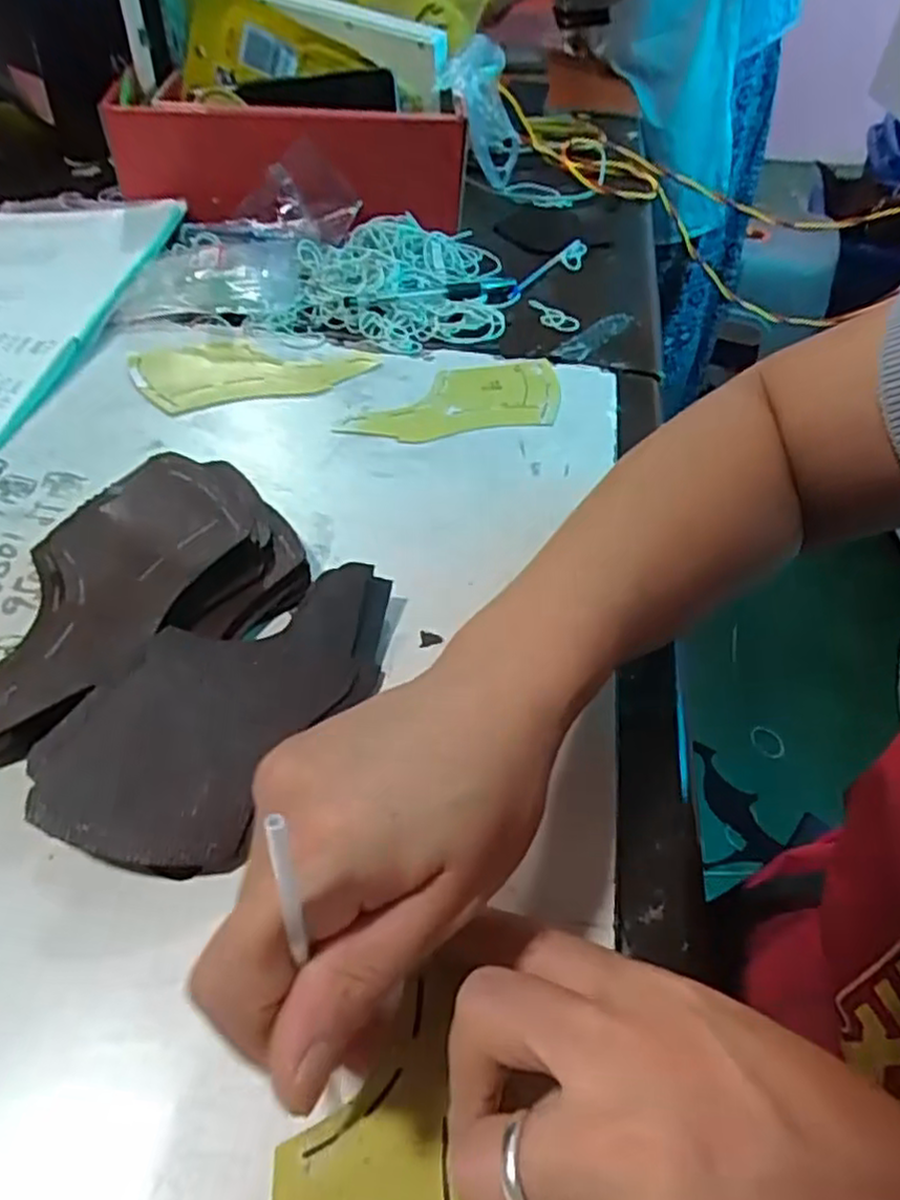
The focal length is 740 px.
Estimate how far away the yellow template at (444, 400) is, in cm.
46.9
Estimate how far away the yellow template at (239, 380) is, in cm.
48.7
